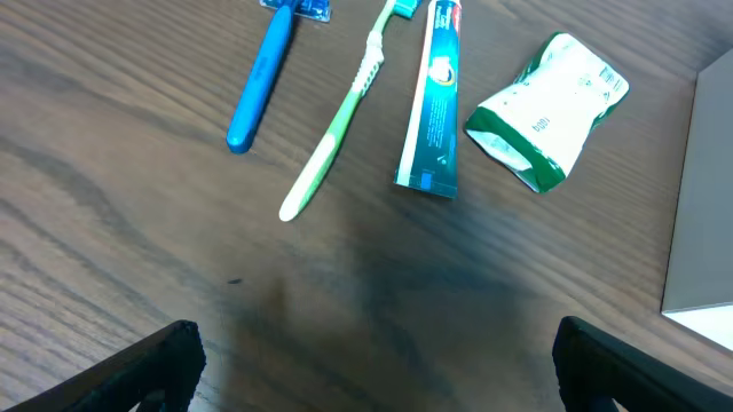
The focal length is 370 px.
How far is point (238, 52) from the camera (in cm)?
21.4
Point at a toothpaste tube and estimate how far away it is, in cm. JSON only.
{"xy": [426, 171], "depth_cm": 19.1}
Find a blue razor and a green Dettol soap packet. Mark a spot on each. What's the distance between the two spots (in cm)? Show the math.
Blue razor: pixel (237, 136), depth ≈ 18.3 cm
Green Dettol soap packet: pixel (530, 125), depth ≈ 18.3 cm
Difference in the image plane ≈ 14.5 cm
Depth difference = 18.3 - 18.3 = 0.0 cm
Straight-line distance = √(difference in the image plane² + depth difference²) = √(14.5² + 0.0²) = 14.5 cm
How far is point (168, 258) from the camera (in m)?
0.17
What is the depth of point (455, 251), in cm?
18.5
